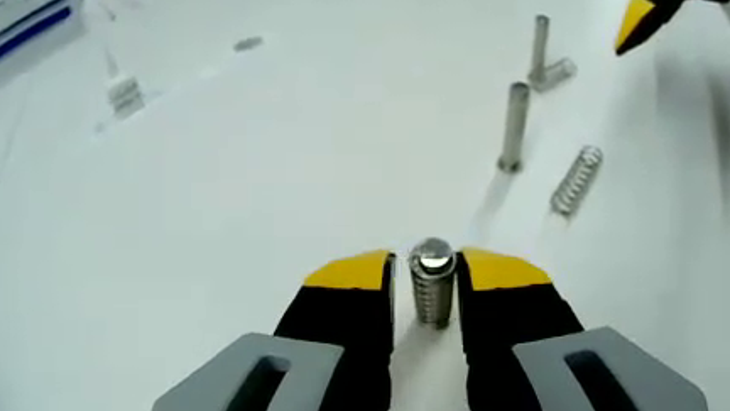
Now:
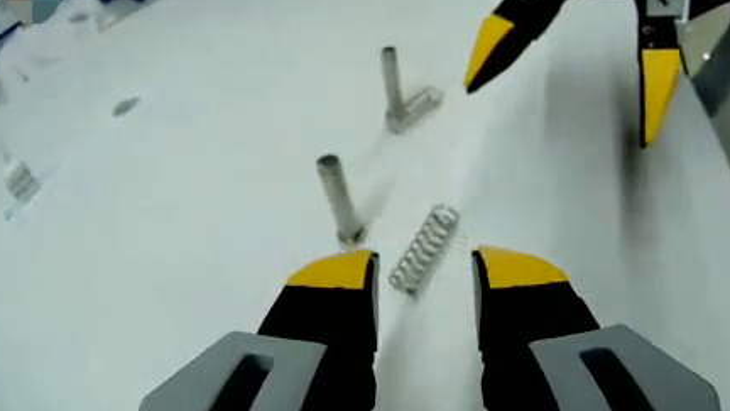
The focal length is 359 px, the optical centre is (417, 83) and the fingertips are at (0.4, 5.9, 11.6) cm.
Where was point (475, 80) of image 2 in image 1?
[623, 45]
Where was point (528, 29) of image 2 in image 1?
[660, 14]
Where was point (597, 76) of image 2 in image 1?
[697, 74]
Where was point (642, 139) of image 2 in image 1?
out of view
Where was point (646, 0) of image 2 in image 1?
out of view
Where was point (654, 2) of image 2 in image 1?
out of view
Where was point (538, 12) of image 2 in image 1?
[668, 3]
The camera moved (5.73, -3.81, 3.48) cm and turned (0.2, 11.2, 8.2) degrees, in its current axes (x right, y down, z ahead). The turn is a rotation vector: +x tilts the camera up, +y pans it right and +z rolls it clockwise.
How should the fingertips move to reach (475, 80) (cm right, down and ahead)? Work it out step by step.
In image 1: (623, 45)
Lens distortion: too large to triangulate
Depth ≈ 20.2 cm
Right of the camera = (x − centre x) × depth / focal length = (475 − 417) × 20.2 / 359 = 3.3 cm
Down from the camera = (y − centre y) × depth / focal length = (80 − 83) × 20.2 / 359 = -0.2 cm
Offset = (right, down, depth) − fingertips = (3.3, -0.2, 20.2) − (0.4, 5.9, 11.6) = (2.9, -6.1, 8.6) cm
If I closed now, would that point be between the fingertips? no
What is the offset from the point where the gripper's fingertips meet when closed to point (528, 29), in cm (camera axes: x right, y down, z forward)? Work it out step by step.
In image 1: (660, 14)
Lens distortion: too large to triangulate
Depth ≈ 20.7 cm
Right of the camera ≈ 6.6 cm
Down from the camera ≈ -3.2 cm
Offset = (right, down, depth) − fingertips = (6.6, -3.2, 20.7) − (0.4, 5.9, 11.6) = (6.2, -9.1, 9.1) cm
If I closed now, would that point be between the fingertips? no
